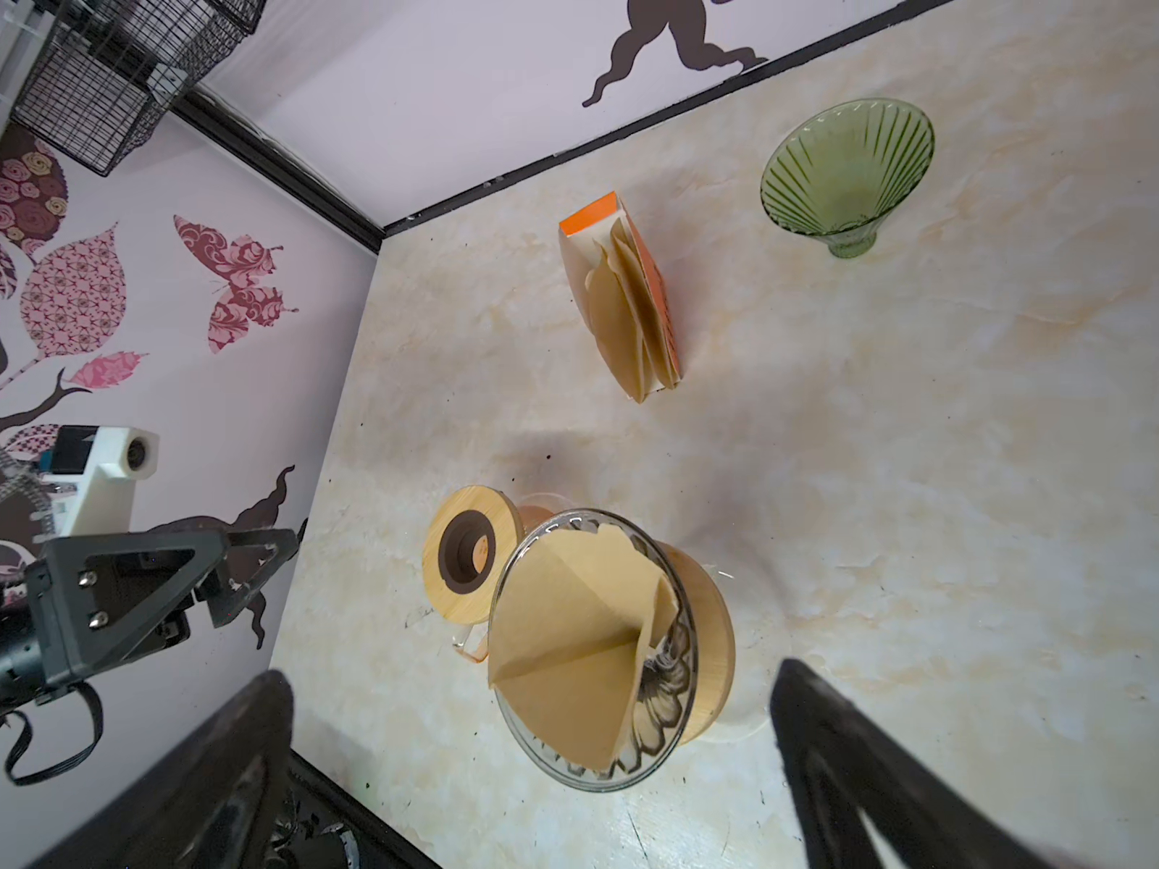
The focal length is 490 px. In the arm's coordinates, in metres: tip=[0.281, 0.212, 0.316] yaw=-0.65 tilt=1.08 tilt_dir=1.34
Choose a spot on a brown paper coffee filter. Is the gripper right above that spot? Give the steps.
Brown paper coffee filter: at (577, 639)
Where the gripper would land: (812, 676)
Gap right in the picture ≈ -0.088 m
Gap up in the picture ≈ 0.018 m
Picture right, in the arm's axes = (cos(yaw), sin(yaw)) = (cos(-0.65), sin(-0.65)) = (0.796, -0.605)
Picture up, in the arm's axes = (-sin(yaw), cos(yaw)) = (0.605, 0.796)
Move = gap right * picture right + gap up * picture up = -0.088 * (0.796, -0.605) + 0.018 * (0.605, 0.796) = (-0.059, 0.068) m
New position = tip + move = (0.281, 0.212) + (-0.059, 0.068) = (0.222, 0.280) m
Length of the move = sqrt((-0.059)^2 + 0.068^2) = 0.090 m
Lined up (within 0.02 m)? 0.090 >= 0.02, so no
